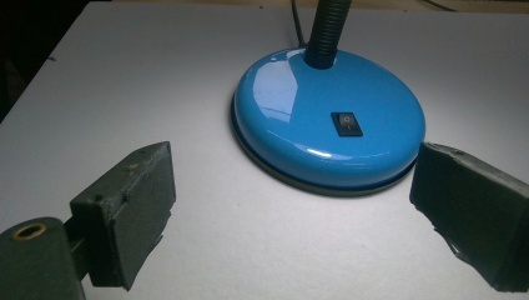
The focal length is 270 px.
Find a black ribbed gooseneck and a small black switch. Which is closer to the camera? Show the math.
Black ribbed gooseneck: pixel (326, 21), depth ≈ 18.9 cm
Small black switch: pixel (347, 128), depth ≈ 16.9 cm
Comparison: 16.9 < 18.9
Closer to the camera: small black switch
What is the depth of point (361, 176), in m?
0.159
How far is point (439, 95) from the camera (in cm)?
24.6
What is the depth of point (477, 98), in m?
0.248
